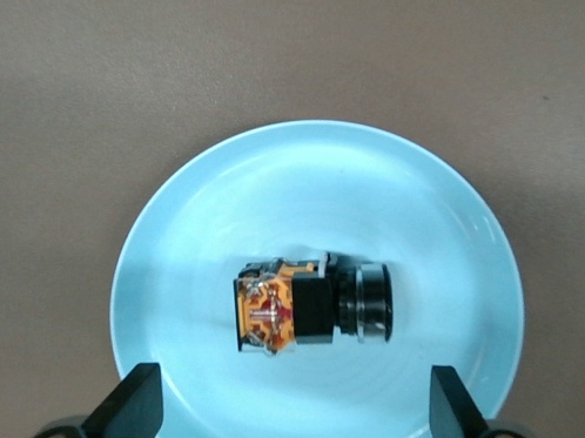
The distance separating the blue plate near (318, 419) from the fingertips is 7.6 cm.
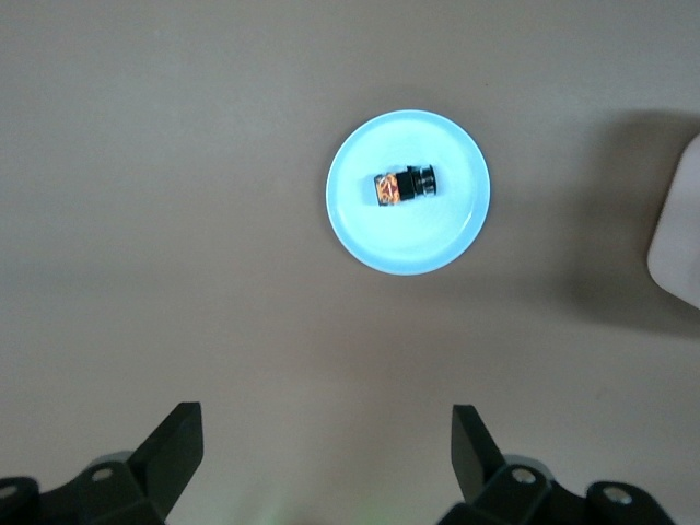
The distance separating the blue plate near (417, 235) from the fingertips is 36.8 cm.
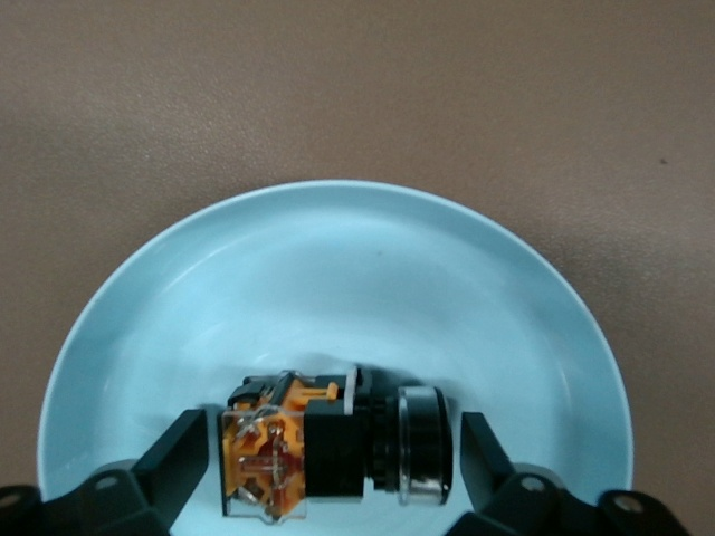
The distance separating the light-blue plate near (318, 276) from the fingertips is 6.5 cm.
